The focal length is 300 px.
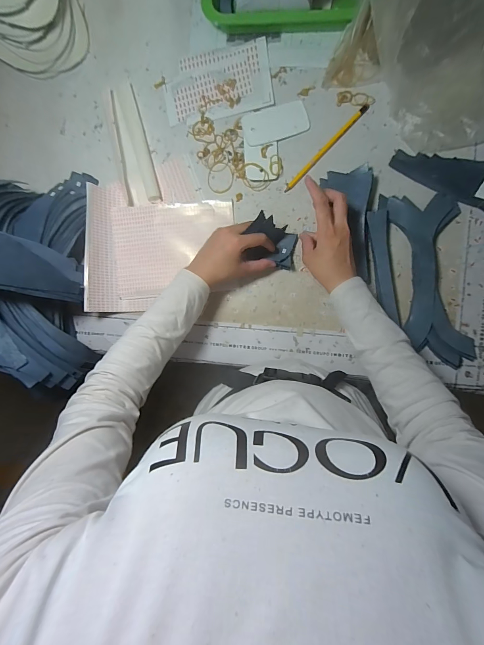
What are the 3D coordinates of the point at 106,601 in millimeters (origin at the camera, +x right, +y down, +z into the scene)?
(-65, 134, 146)

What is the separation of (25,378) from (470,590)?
46.7 centimetres

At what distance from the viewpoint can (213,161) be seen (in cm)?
50.3

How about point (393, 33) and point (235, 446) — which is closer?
point (235, 446)

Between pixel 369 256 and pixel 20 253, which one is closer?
pixel 20 253

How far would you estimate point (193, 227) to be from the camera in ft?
1.682

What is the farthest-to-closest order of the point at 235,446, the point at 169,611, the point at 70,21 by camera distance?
the point at 70,21 > the point at 235,446 > the point at 169,611

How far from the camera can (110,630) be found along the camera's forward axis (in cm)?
13.5

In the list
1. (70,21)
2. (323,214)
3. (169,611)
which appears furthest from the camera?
(70,21)

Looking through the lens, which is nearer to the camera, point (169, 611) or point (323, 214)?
point (169, 611)

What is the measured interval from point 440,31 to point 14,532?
70.5 centimetres

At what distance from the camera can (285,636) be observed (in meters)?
0.131

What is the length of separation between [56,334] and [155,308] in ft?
0.542

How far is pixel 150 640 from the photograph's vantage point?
131mm

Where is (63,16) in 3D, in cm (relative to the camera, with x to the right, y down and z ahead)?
(-29.5, -50.7, 50.2)

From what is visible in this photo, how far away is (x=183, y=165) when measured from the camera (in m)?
0.510

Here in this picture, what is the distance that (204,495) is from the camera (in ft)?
0.603

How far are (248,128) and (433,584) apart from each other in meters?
0.560

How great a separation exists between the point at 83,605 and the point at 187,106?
61.7 centimetres

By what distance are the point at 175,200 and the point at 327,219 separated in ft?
0.871

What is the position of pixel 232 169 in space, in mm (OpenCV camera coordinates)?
(-16, -251, 500)

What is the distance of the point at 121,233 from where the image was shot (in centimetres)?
51.3

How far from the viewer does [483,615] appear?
0.140m
